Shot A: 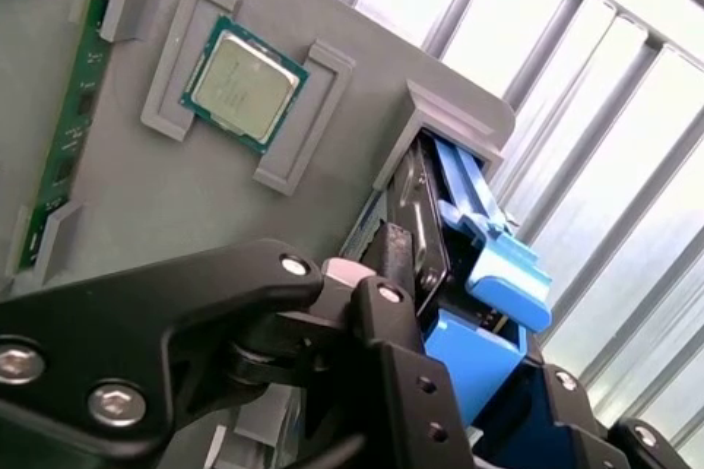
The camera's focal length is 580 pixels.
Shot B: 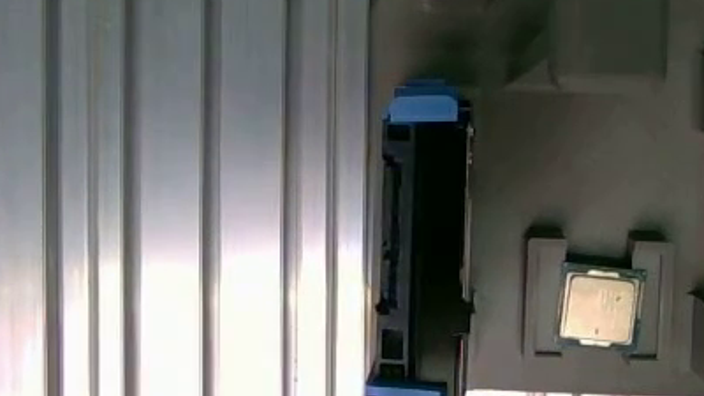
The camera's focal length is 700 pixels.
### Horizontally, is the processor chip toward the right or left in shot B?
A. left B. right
B. right

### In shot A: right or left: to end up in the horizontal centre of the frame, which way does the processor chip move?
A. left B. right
B. right

